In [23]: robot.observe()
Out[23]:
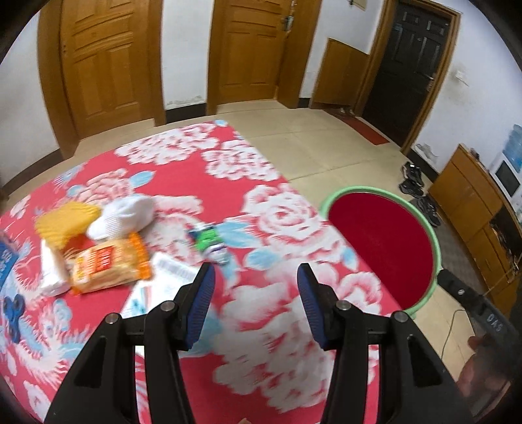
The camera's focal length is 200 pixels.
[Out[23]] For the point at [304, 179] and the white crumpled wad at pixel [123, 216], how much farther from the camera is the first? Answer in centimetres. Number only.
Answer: 102.0
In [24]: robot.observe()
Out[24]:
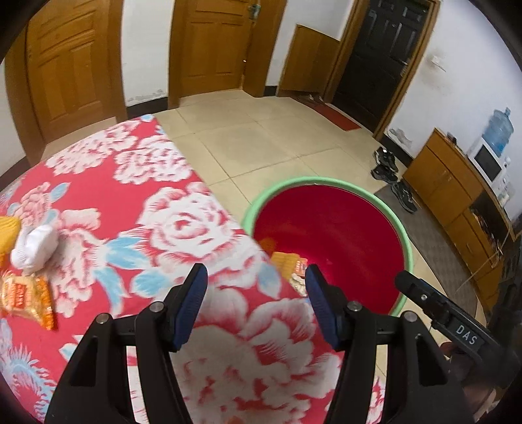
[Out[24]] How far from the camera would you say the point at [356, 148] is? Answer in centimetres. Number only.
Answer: 155.2
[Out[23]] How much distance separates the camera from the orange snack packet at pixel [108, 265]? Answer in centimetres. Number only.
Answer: 13.2
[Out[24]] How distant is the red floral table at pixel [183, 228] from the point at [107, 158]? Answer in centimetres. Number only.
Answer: 17.1
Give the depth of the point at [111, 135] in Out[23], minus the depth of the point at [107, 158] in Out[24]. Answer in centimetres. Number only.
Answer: 104.6
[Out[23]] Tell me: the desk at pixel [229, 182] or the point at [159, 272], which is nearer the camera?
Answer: point at [159, 272]
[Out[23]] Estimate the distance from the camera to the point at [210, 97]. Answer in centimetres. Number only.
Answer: 144.7
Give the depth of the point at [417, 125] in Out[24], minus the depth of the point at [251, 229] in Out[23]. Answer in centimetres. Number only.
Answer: 116.9
